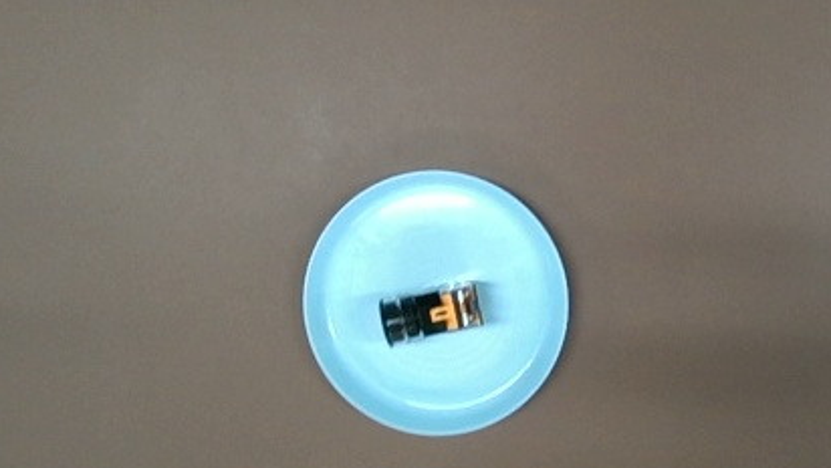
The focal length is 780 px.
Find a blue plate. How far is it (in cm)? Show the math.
Pixel: (418, 230)
Edges: (303, 303), (567, 303)
Apparent size = 567 − 303 = 264 px
True size ≈ 18.5 cm
Depth = focal length × true size ÷ apparent size = 780 × 18.5 ÷ 264 = 54.7 cm
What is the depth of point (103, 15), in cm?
56.1
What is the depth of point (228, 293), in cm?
57.1
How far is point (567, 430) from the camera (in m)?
0.564
